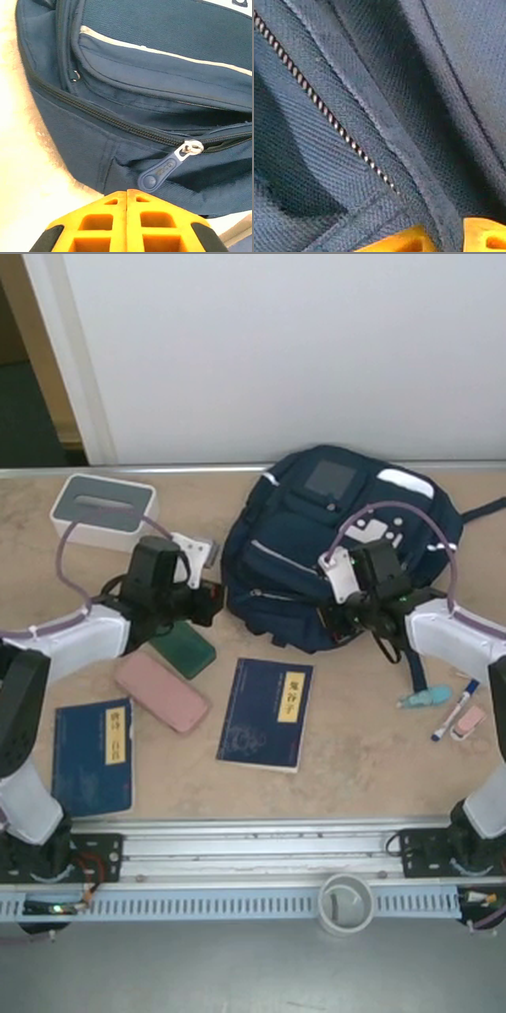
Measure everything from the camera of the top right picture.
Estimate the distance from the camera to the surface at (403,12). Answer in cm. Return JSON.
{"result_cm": 11.5}
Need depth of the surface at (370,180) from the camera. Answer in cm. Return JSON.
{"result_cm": 11.6}
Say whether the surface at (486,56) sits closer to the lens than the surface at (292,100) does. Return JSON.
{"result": true}
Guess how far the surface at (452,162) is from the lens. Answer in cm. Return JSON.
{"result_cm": 11.7}
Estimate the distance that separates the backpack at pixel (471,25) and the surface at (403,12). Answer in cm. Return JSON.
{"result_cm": 1.7}
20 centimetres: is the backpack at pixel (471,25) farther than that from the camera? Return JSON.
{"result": false}
